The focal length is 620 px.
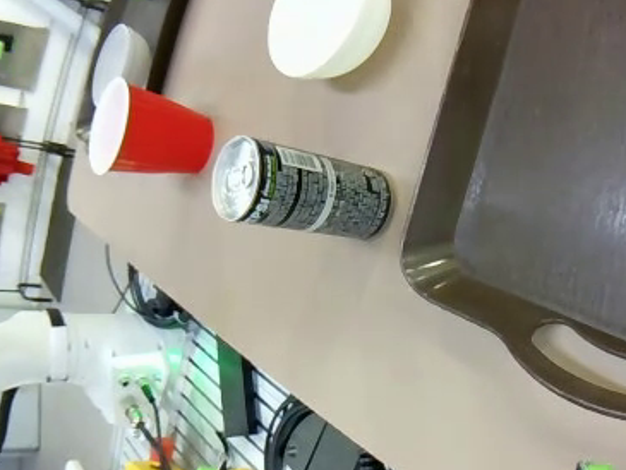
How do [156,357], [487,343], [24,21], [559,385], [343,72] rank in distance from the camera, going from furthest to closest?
[24,21]
[156,357]
[343,72]
[487,343]
[559,385]

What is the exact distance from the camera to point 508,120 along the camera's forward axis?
0.358 m

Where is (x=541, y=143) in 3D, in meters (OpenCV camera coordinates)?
(0.129, -0.055, 0.338)

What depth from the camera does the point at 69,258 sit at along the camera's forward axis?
372.9cm

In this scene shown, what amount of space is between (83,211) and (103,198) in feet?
0.351

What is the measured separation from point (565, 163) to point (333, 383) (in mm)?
235

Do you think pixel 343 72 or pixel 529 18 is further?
pixel 343 72

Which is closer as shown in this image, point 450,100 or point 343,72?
point 450,100

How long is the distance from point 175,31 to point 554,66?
55.6 cm

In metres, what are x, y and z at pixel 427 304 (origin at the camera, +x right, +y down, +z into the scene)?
(0.073, 0.044, 0.392)

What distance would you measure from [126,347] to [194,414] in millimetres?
152

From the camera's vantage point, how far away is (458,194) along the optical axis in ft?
1.232

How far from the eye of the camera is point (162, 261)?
2.322 ft

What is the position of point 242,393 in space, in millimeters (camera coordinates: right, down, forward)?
(-95, 205, 795)

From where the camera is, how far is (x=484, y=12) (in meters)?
0.359

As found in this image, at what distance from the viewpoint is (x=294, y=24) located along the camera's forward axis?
1.537 feet

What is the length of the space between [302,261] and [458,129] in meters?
0.182

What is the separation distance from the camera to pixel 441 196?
0.375 m

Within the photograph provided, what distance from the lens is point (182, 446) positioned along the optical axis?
0.915 m

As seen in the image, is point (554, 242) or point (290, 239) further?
point (290, 239)

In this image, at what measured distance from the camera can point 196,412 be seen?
0.897 m

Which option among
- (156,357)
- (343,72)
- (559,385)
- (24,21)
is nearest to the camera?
(559,385)

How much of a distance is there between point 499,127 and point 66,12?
148.47 inches
